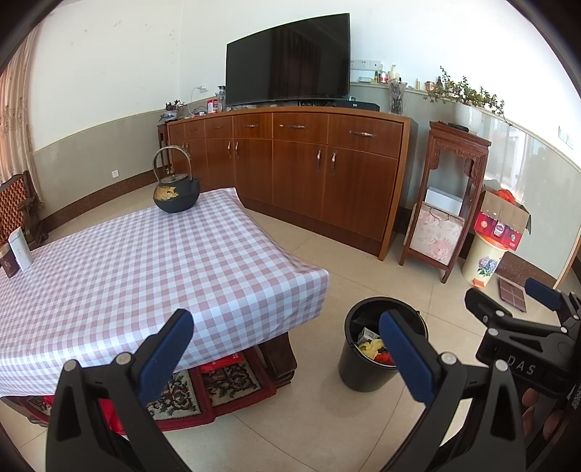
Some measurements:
[INFO] the table located at 144,261 to point 256,289 straight line: 256 mm
[INFO] point 183,188 camera distance: 548 mm
[INFO] the table located at 144,261 depth (from camera): 394 mm
[INFO] estimated 3D distance, point 192,265 to point 228,83: 1934 mm
[INFO] depth reading for point 240,274: 365 mm
[INFO] point 192,265 z distance from camera: 385 mm
[INFO] depth to point 241,156: 1474 mm
